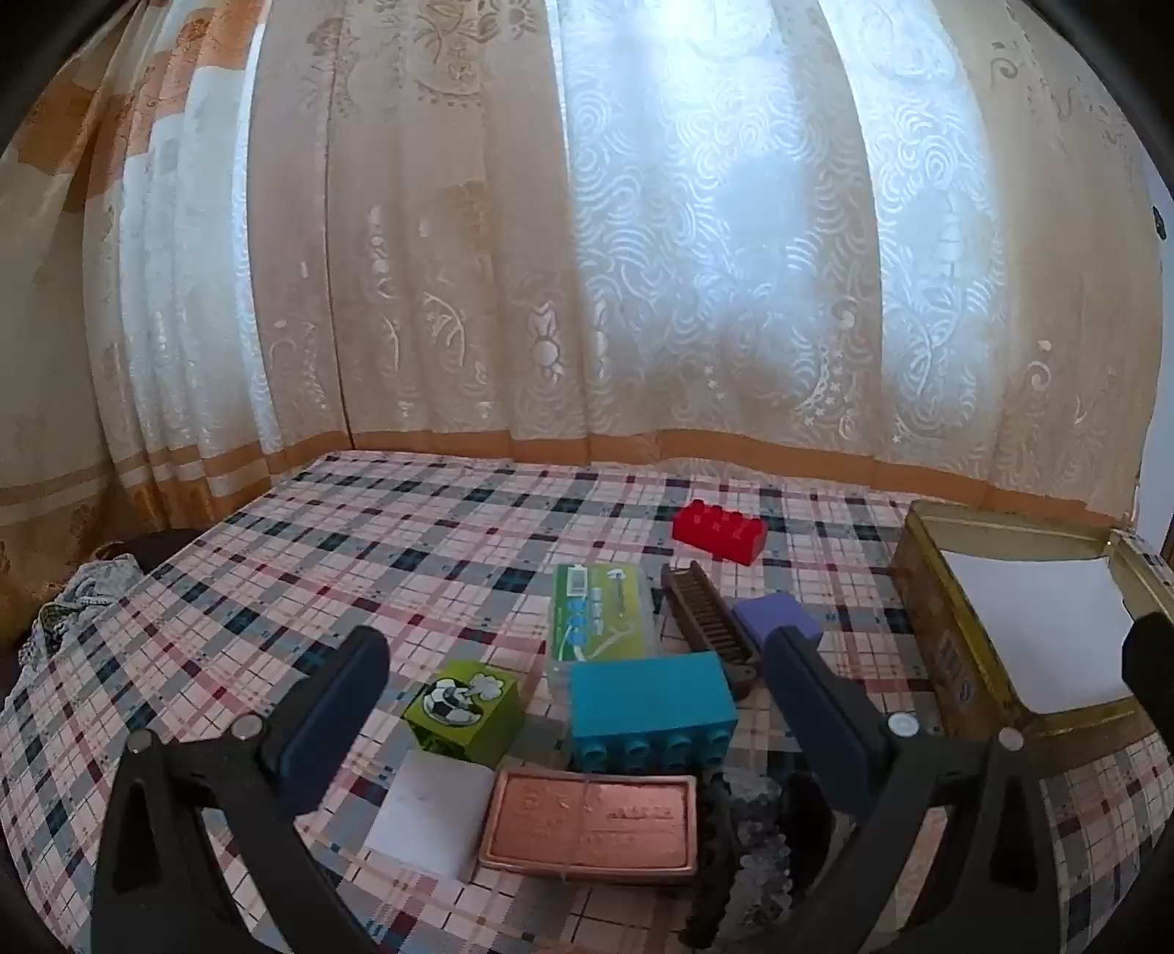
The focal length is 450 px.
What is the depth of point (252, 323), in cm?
42.5
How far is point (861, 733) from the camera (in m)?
0.06
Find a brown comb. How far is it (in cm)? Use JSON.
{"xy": [709, 624], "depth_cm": 22.0}
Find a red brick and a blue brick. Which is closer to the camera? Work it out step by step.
Red brick: pixel (719, 529), depth ≈ 29.6 cm
Blue brick: pixel (651, 710), depth ≈ 15.4 cm
Depths: 15.4 < 29.6
Closer to the camera: blue brick
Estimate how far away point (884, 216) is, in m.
0.25
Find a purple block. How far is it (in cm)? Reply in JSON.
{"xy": [776, 616], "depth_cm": 21.2}
